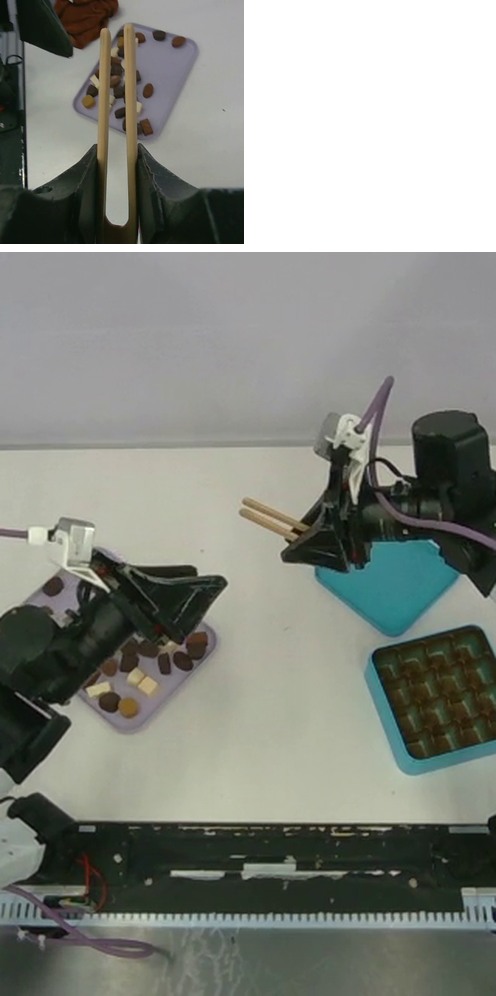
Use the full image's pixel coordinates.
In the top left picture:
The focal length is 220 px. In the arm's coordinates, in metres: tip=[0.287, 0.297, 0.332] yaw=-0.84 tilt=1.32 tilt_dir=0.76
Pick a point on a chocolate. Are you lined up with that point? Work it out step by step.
Chocolate: pixel (149, 91)
Spot straight below the gripper: (117, 147)
Error right in the picture: about 0.039 m
Error up in the picture: about 0.235 m
Picture right, in the arm's axes = (cos(yaw), sin(yaw)) = (cos(-0.84), sin(-0.84)) = (0.667, -0.745)
Picture up, in the arm's axes = (-sin(yaw), cos(yaw)) = (0.745, 0.667)
Move = error right * picture right + error up * picture up = 0.039 * (0.667, -0.745) + 0.235 * (0.745, 0.667) = (0.201, 0.128) m
Goal = tip + move = (0.287, 0.297) + (0.201, 0.128) = (0.488, 0.425) m
Distance to move = sqrt(0.201^2 + 0.128^2) = 0.238 m
Lined up (within 0.02 m)? 0.238 >= 0.02, so no
